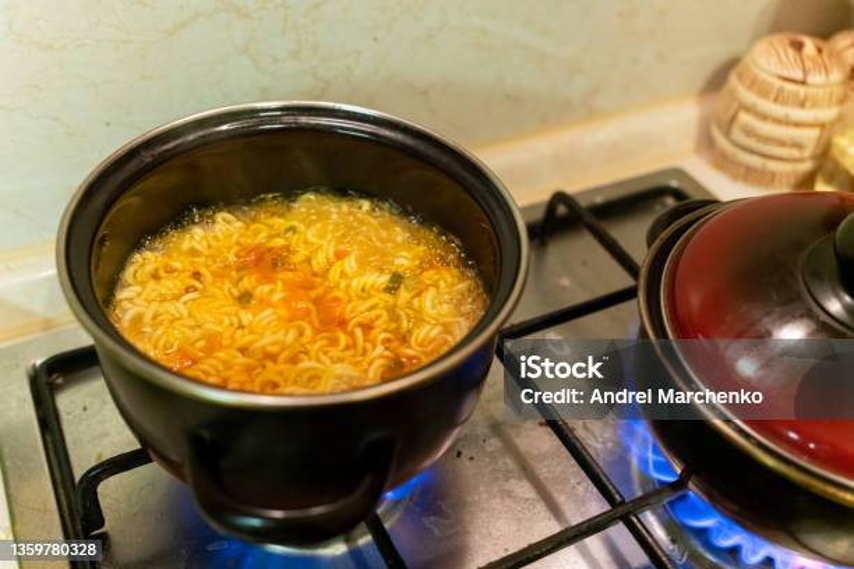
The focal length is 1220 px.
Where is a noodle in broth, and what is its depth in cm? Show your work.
Position in the image: (297, 294)
Edges: (113, 300), (482, 289)
Span in pixels = √((482 − 113)² + (300 − 289)²) = 369 px
Real span ≈ 17.8 cm
Depth = focal length × real span ÷ span in pixels = 1220 × 17.8 ÷ 369 = 58.9 cm
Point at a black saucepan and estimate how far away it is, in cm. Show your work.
Position in the image: (288, 434)
Edges: (263, 103), (317, 539)
Span in pixels = √((317 − 263)² + (539 − 103)²) = 439 px
Real span ≈ 18.3 cm
Depth = focal length × real span ÷ span in pixels = 1220 × 18.3 ÷ 439 = 50.9 cm
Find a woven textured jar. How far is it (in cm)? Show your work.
Position in the image: (779, 110)
Edges: (743, 179), (817, 38)
Span in pixels = √((817 − 743)² + (179 − 38)²) = 159 px
Real span ≈ 9.9 cm
Depth = focal length × real span ÷ span in pixels = 1220 × 9.9 ÷ 159 = 76.0 cm
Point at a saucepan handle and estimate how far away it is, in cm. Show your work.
Position in the image: (285, 518)
Edges: (196, 499), (377, 502)
Span in pixels = √((377 − 196)² + (502 − 499)²) = 181 px
Real span ≈ 7.0 cm
Depth = focal length × real span ÷ span in pixels = 1220 × 7.0 ÷ 181 = 47.2 cm
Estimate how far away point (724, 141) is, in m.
0.800
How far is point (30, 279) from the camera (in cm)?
65.5
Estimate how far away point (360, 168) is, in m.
0.616
